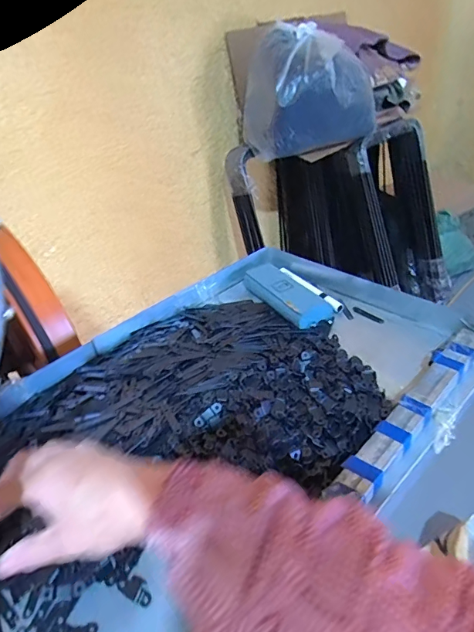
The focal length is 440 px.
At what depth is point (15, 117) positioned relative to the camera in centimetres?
107.5

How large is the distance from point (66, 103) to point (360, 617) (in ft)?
4.084

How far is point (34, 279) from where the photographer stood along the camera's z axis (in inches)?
23.35

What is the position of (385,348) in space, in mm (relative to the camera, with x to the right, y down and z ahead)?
(198, 44, 585)

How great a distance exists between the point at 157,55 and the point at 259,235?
61.7 cm

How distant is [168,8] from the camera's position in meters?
1.206

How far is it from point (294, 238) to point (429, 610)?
165.5cm

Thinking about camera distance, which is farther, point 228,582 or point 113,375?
point 113,375

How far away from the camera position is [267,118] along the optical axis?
1266 millimetres

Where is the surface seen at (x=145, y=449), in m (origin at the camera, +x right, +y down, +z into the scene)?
(-0.095, 0.138, 0.457)

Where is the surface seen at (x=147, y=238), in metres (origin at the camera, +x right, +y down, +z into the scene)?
(-0.299, -0.258, 1.462)

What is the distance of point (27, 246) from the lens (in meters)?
1.213

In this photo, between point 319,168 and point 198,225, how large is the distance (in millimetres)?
476

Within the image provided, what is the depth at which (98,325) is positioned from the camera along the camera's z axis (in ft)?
4.733

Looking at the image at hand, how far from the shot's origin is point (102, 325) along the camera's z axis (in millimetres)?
1461

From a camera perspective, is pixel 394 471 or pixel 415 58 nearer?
pixel 394 471

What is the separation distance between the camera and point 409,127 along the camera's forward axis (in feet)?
4.945

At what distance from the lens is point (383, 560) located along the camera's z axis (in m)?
0.268

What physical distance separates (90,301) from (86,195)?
0.332 meters

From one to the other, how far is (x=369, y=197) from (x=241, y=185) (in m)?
0.435

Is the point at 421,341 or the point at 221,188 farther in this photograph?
the point at 221,188

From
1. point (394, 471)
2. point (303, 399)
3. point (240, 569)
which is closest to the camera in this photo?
point (240, 569)

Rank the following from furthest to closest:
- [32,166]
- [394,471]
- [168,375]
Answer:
[32,166] → [168,375] → [394,471]
